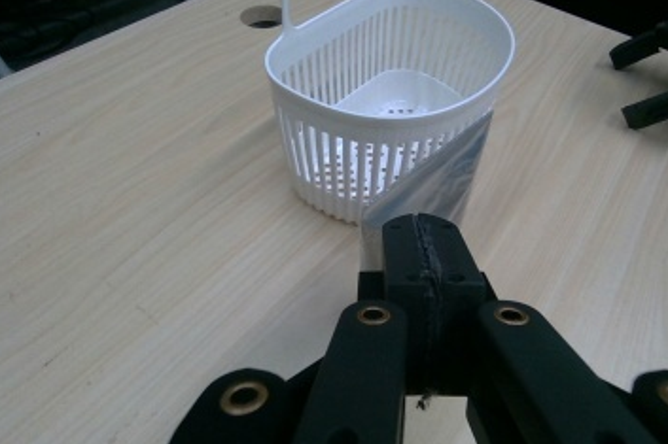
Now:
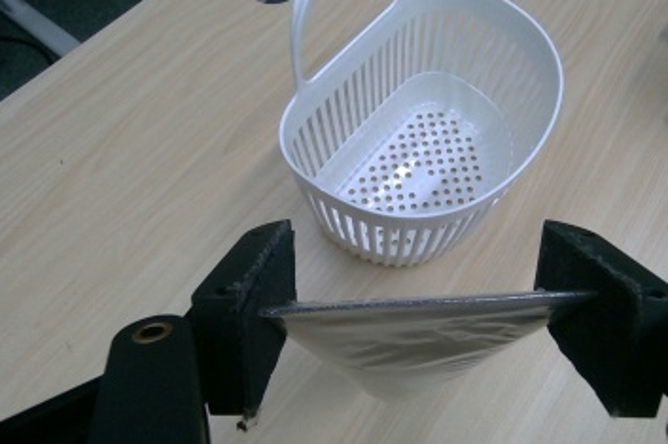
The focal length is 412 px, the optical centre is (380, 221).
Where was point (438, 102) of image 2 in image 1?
[407, 101]
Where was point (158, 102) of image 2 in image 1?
[144, 92]
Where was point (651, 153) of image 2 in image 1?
[600, 147]
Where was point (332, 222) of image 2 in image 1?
[308, 158]
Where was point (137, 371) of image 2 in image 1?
on the gripper
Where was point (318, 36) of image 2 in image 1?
hidden
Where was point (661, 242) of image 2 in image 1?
[618, 214]
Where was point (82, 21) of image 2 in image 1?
hidden
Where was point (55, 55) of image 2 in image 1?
hidden
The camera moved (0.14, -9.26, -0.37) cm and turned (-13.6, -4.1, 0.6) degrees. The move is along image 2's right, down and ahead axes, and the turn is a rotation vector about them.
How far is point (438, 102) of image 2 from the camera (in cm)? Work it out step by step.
In image 1: (407, 101)
Lens distortion: small
Corrected for the turn = (407, 101) rotated by (13.6, 4.1, -0.6) degrees = (440, -17)
Parallax in y = -17 - 102 = -119 px
Pixels from centre = -17 - 221 = -238 px
Depth = (focal length * move down - pixels from centre * move ahead) / parallax = (412 * (-9.26) - (-238) * (-0.37)) / (-119) = (-3815.12 - 88.06) / (-119) = -3903.18 / (-119) = 32.8 cm
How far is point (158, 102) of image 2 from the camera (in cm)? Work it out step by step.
In image 1: (144, 92)
Lens distortion: small
Corrected for the turn = (144, 92) rotated by (13.6, 4.1, -0.6) degrees = (157, -16)
Parallax in y = -16 - 102 = -118 px
Pixels from centre = -16 - 221 = -237 px
Depth = (focal length * move down - pixels from centre * move ahead) / parallax = (412 * (-9.26) - (-237) * (-0.37)) / (-118) = (-3815.12 - 87.69) / (-118) = -3902.81 / (-118) = 33.1 cm
